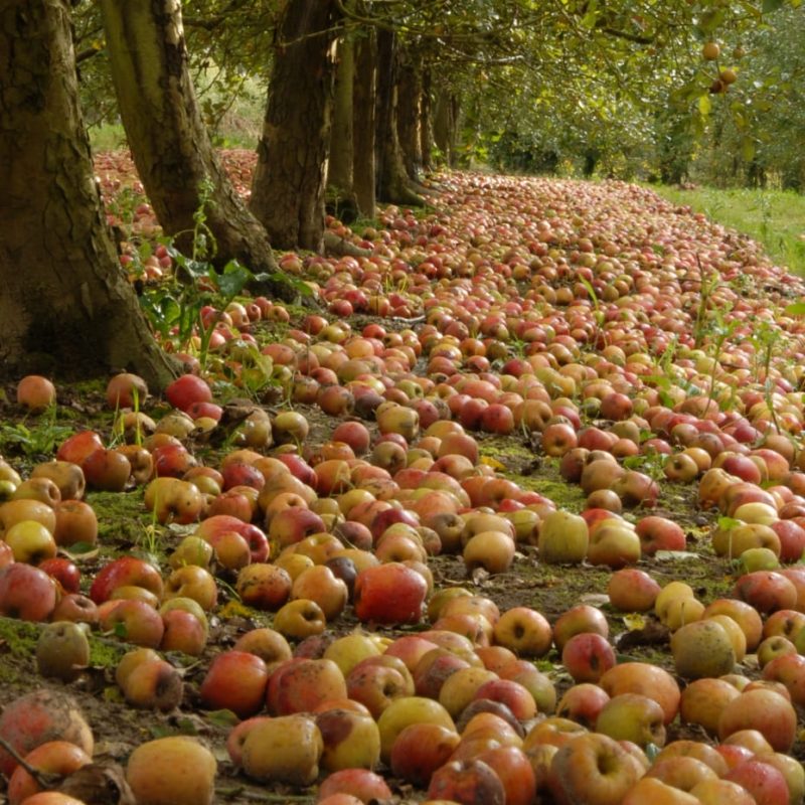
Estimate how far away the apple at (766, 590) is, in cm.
367.3
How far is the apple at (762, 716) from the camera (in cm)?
275.4
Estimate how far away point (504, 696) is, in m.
2.71
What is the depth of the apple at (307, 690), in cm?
268.4
